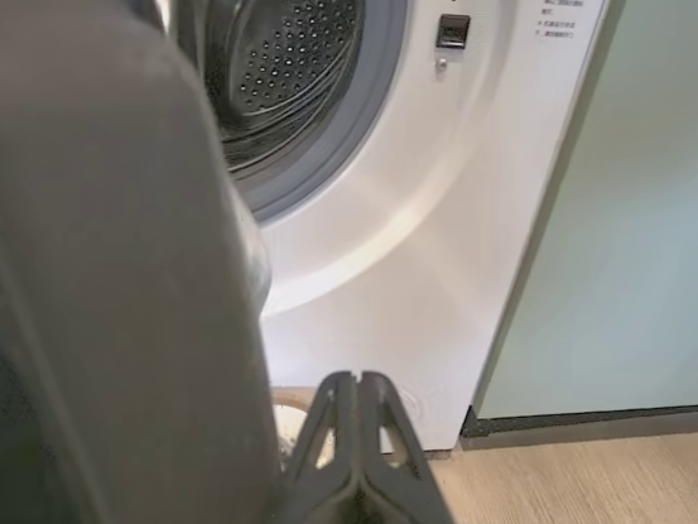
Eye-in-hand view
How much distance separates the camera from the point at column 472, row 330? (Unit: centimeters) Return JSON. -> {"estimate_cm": 59.5}
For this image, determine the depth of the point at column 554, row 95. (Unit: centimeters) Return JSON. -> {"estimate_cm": 45.3}
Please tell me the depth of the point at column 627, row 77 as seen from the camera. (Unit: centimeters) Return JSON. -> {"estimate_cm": 45.5}
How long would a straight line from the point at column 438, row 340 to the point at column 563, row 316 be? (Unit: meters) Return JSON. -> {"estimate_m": 0.126}
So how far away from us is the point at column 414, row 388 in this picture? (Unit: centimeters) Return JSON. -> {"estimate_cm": 63.8}
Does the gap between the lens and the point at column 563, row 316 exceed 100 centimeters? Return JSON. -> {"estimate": false}
